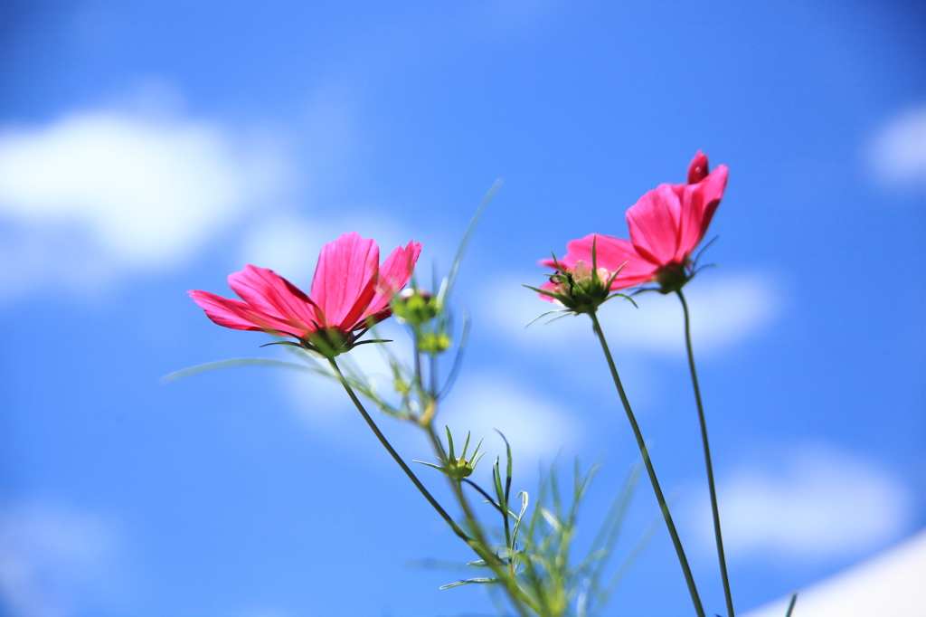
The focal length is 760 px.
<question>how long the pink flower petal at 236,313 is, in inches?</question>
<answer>1.5 inches.</answer>
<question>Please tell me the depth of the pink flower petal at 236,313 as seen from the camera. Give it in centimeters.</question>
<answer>23.9 centimeters.</answer>
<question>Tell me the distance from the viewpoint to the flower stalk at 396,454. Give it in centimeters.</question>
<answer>19.4 centimeters.</answer>
